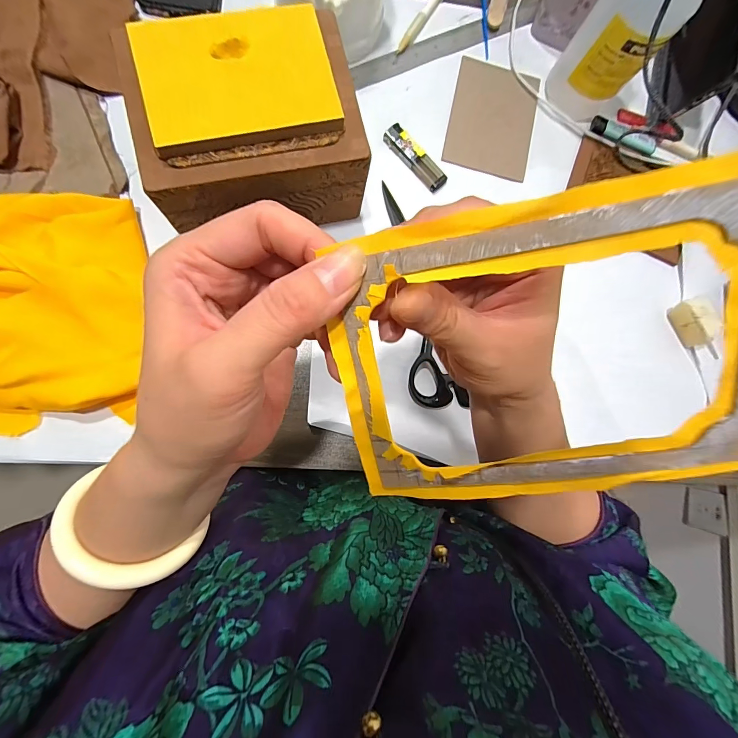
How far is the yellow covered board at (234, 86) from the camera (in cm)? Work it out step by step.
Edges: (142, 98), (331, 69)
True size ≈ 14.7 cm
Size in the image = √((331 − 142)² + (98 − 69)²) = 191 px
Focal length ≈ 370 px
Depth = focal length × true size / size in the image = 370 × 14.7 / 191 = 28.5 cm
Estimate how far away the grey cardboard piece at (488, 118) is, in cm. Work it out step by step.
Edges: (503, 67), (481, 172)
True size ≈ 12.2 cm
Size in the image = √((503 − 481)² + (172 − 67)²) = 107 px
Depth = focal length × true size / size in the image = 370 × 12.2 / 107 = 42.2 cm
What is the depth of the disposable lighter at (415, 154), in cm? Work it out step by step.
Edges: (387, 128), (442, 186)
True size ≈ 8.7 cm
Size in the image = √((442 − 387)² + (186 − 128)²) = 80 px
Depth = focal length × true size / size in the image = 370 × 8.7 / 80 = 40.2 cm
